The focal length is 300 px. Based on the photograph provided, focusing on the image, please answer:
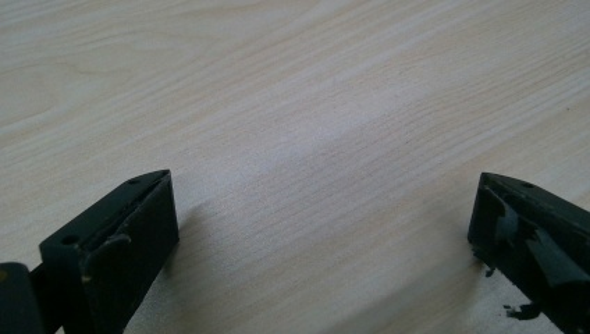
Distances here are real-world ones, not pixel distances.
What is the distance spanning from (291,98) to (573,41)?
13.0cm

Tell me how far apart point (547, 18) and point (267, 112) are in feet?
0.459

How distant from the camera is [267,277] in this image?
0.093m

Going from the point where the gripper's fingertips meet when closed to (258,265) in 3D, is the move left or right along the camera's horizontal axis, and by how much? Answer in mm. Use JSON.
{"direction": "left", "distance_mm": 21}

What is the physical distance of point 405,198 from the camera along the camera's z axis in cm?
10.3

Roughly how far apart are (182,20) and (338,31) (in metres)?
0.074

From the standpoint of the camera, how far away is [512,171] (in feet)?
0.351

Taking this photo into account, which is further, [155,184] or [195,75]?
[195,75]

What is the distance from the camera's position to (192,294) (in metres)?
0.091

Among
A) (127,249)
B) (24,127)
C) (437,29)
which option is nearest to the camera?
(127,249)

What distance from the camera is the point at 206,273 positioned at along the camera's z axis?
3.68 inches

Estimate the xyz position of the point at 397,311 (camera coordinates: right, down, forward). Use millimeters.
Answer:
(30, 42, 88)

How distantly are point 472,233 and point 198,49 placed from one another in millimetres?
129

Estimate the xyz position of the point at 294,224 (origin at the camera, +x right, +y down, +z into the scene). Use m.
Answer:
(0.000, 0.019, 0.100)

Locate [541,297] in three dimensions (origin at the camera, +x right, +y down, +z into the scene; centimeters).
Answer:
(5.3, 2.8, 6.4)

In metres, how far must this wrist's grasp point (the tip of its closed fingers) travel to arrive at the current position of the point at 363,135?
0.025

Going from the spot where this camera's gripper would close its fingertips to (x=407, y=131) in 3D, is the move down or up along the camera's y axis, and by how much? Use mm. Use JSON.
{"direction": "up", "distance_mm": 21}

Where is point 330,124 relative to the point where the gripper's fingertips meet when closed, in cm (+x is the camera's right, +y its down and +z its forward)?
(0.4, -2.4, 0.3)

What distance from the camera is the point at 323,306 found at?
89mm

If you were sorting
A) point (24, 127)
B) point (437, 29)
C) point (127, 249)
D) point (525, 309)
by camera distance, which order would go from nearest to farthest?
1. point (127, 249)
2. point (525, 309)
3. point (24, 127)
4. point (437, 29)

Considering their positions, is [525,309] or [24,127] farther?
[24,127]

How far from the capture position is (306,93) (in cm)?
12.3

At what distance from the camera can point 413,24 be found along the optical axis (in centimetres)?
14.0

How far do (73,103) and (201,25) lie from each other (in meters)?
0.065

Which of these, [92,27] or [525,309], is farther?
[92,27]

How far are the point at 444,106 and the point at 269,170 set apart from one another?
0.074 metres

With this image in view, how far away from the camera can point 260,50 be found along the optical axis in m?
0.134
